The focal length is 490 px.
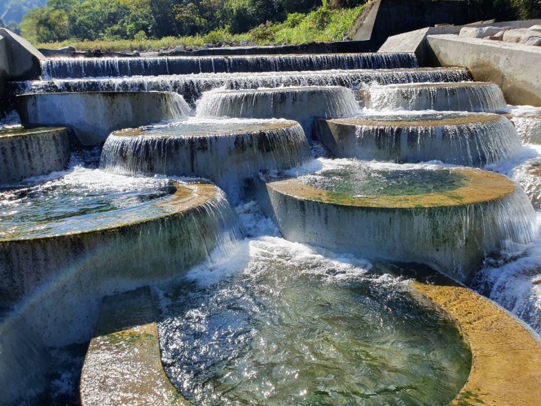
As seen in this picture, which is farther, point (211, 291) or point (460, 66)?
point (460, 66)

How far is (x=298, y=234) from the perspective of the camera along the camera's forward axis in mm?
5262

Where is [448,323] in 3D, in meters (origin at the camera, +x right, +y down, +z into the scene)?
(1.35, 0.91, 3.70)

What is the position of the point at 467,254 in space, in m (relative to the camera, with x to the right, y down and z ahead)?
(1.90, 0.49, 4.71)

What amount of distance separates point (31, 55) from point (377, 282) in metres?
9.07

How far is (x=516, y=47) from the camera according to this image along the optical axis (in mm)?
9344

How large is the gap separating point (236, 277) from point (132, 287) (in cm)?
94

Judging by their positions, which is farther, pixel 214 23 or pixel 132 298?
pixel 214 23

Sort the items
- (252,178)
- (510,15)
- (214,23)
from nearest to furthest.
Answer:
1. (252,178)
2. (510,15)
3. (214,23)

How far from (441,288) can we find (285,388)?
1786 millimetres

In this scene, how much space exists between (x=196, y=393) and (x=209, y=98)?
6.39 metres

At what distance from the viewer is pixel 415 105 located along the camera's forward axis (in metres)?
8.71

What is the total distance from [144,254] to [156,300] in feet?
1.45

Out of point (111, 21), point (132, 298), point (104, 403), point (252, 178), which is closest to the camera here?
point (104, 403)

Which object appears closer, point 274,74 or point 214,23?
point 274,74

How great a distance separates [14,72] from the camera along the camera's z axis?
9914 millimetres

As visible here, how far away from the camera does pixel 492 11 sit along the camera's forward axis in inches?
607

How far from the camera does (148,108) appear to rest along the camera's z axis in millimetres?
8047

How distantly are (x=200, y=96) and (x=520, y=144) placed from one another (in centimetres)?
555

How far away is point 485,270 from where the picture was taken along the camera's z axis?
4664 mm

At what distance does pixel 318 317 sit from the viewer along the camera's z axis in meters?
3.86

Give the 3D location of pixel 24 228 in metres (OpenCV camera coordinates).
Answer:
(-2.18, 0.22, 4.32)

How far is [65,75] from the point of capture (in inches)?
414
